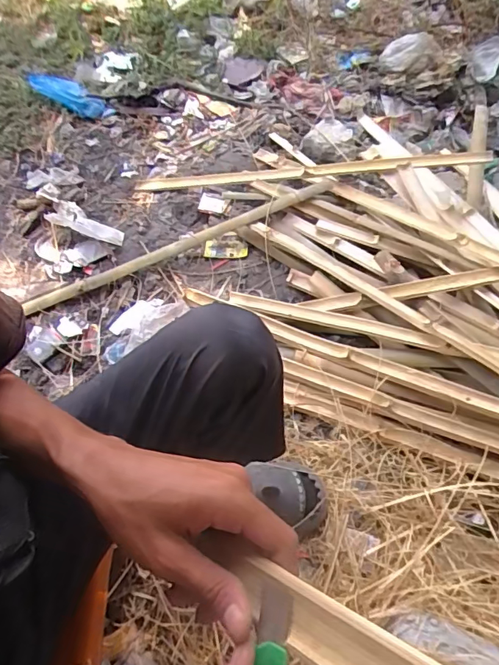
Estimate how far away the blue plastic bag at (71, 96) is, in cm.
138.5
